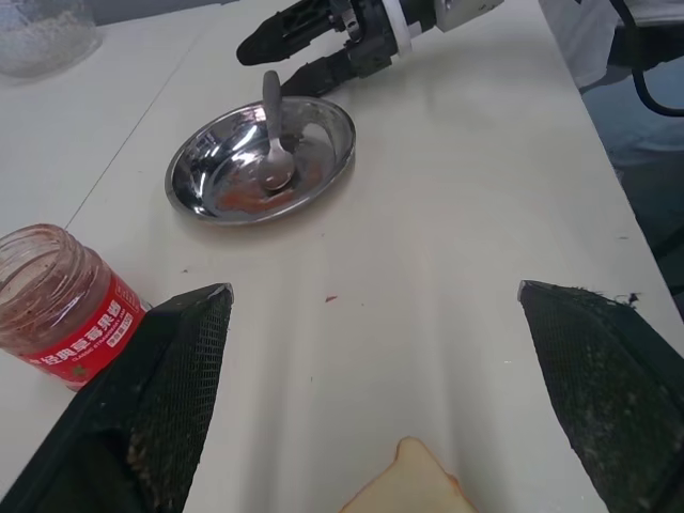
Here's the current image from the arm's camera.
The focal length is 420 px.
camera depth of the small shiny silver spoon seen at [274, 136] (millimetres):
322
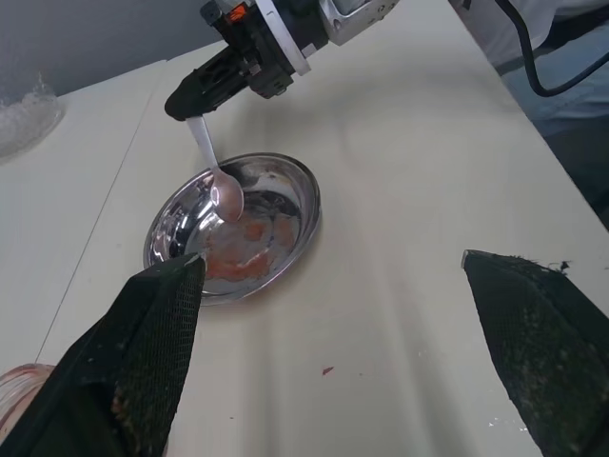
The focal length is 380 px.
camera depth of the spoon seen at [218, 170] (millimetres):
310
